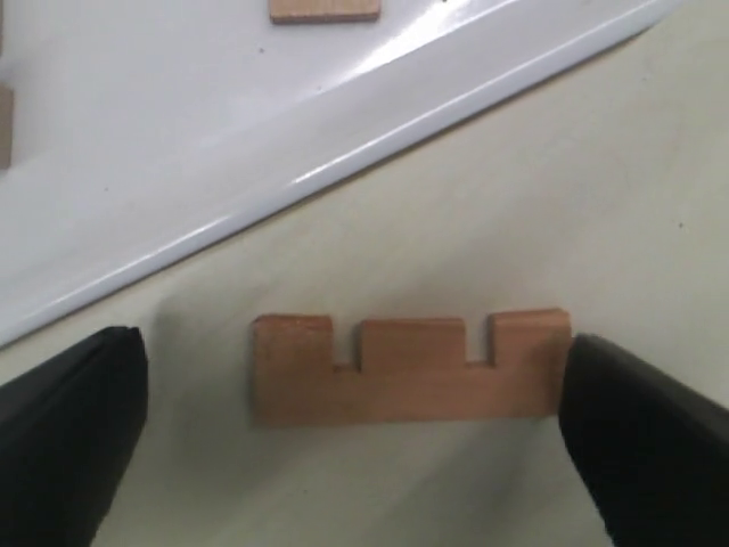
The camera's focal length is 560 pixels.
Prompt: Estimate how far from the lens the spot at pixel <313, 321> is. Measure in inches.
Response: The camera depth at the spot at pixel <313, 321> is 5.2 inches.

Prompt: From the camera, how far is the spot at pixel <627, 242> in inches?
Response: The estimated depth of the spot at pixel <627, 242> from the camera is 5.3 inches.

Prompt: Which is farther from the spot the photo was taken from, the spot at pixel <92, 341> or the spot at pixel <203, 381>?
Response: Seen from the camera, of the spot at pixel <92, 341> and the spot at pixel <203, 381> the further one is the spot at pixel <203, 381>.

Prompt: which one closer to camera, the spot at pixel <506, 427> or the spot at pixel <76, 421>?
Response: For the spot at pixel <506, 427> versus the spot at pixel <76, 421>, closer to the camera is the spot at pixel <76, 421>.

